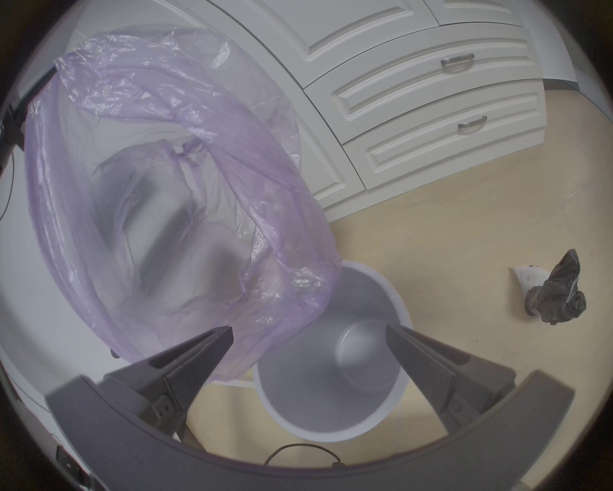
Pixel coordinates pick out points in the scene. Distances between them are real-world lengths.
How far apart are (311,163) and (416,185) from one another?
0.368 m

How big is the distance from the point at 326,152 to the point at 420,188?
0.350 metres

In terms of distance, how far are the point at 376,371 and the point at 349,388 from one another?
6.8 cm

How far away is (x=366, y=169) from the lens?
1.547ft

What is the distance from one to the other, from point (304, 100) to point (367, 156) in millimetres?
236

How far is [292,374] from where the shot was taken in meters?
0.240

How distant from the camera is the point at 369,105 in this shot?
321 millimetres

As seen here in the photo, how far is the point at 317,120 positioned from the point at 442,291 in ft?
1.713

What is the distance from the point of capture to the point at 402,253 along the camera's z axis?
1.379ft

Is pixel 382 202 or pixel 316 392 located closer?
pixel 316 392

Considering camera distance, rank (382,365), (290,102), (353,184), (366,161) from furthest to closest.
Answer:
(353,184) > (366,161) > (290,102) > (382,365)

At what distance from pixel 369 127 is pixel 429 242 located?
347 millimetres

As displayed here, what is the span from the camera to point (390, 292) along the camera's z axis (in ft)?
0.528

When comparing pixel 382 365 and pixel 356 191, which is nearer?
pixel 382 365

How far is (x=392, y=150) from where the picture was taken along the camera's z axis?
40.7 cm

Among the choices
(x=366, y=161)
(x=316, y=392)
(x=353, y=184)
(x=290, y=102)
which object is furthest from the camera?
(x=353, y=184)

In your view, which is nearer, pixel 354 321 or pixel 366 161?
pixel 354 321

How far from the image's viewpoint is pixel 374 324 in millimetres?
352

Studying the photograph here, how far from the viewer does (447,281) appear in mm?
304

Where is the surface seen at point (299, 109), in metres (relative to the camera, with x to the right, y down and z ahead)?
(-0.017, -0.356, 0.356)

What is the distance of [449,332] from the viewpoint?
9.76 inches

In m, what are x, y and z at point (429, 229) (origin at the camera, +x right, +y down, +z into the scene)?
(0.346, -0.045, 0.398)

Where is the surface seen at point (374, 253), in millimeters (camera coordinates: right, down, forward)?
(207, 24, 477)
